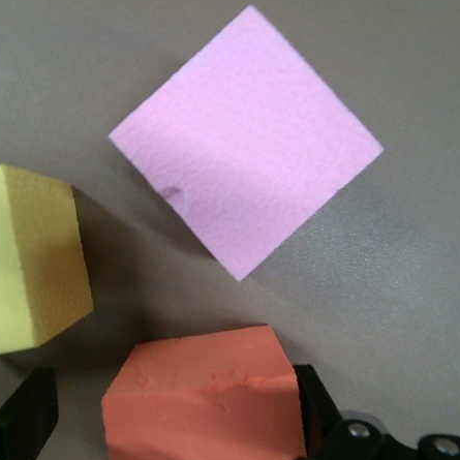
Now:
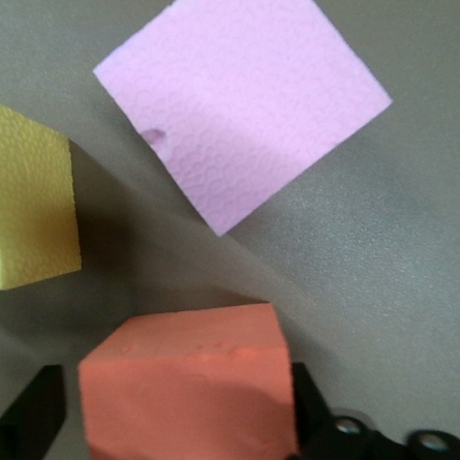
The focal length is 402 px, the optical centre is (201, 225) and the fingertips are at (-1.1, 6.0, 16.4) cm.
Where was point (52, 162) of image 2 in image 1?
[60, 212]
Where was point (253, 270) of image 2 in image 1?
[258, 296]
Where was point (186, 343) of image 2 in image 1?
[200, 373]
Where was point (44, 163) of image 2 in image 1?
[55, 215]
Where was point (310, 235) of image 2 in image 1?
[309, 259]
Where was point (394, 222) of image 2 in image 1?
[383, 242]
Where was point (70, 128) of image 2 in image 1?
[72, 174]
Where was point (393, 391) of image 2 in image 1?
[395, 397]
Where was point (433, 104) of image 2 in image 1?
[410, 132]
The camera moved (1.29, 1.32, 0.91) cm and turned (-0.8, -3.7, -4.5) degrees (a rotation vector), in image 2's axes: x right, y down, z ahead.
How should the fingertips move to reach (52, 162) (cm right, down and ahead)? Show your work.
In image 1: (60, 212)
Lens distortion: small
With the camera's turn undone = (60, 212) rotated by (0.8, 3.7, 4.5) degrees = (90, 197)
Parallax in x = 90 − 52 = 38 px
Pixels from centre = 90 − 201 = -111 px
Depth = (focal length × move right − pixels from centre × move ahead) ÷ parallax = (402 × 1.29 − (-111) × 0.91) ÷ 38 = (518.58 − (-101.01)) ÷ 38 = 619.59 ÷ 38 = 16.3 cm
Right of the camera = (x − centre x) × depth ÷ focal length = (52 − 201) × 16.3 ÷ 402 = -6.0 cm
Down from the camera = (y − centre y) × depth ÷ focal length = (162 − 225) × 16.3 ÷ 402 = -2.6 cm
Offset = (right, down, depth) − fingertips = (-6.0, -2.6, 16.3) − (-1.1, 6.0, 16.4) = (-4.9, -8.6, -0.1) cm
Is that point where the fingertips would close? no
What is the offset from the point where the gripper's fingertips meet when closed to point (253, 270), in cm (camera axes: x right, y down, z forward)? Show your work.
In image 1: (258, 296)
Lens distortion: small
With the camera's turn undone = (258, 296) rotated by (0.8, 3.7, 4.5) degrees = (279, 296)
Parallax in x = 279 − 253 = 26 px
Pixels from centre = 279 − 201 = 78 px
Depth = (focal length × move right − pixels from centre × move ahead) ÷ parallax = (402 × 1.29 − 78 × 0.91) ÷ 26 = (518.58 − 70.98) ÷ 26 = 447.6 ÷ 26 = 17.2 cm
Right of the camera = (x − centre x) × depth ÷ focal length = (253 − 201) × 17.2 ÷ 402 = 2.2 cm
Down from the camera = (y − centre y) × depth ÷ focal length = (270 − 225) × 17.2 ÷ 402 = 1.9 cm
Offset = (right, down, depth) − fingertips = (2.2, 1.9, 17.2) − (-1.1, 6.0, 16.4) = (3.3, -4.1, 0.8) cm
Is that point where the fingertips would close? no
